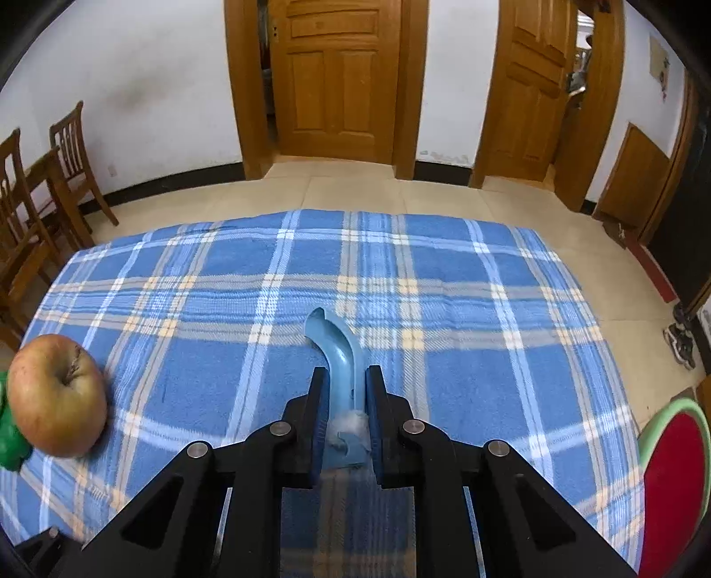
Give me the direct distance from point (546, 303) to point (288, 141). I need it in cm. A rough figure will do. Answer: 188 cm
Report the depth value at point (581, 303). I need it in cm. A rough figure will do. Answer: 16 cm
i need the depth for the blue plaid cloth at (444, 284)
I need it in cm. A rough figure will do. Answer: 17 cm
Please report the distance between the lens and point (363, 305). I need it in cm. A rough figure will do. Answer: 16 cm
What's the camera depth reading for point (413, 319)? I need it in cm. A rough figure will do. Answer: 15 cm
